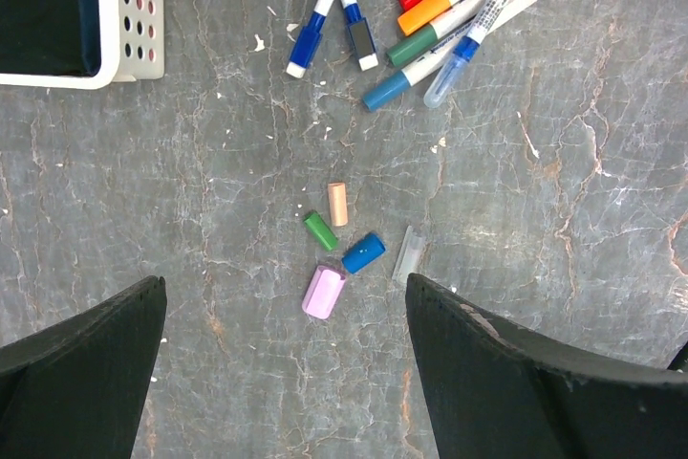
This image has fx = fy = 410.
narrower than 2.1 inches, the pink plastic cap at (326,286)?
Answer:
Yep.
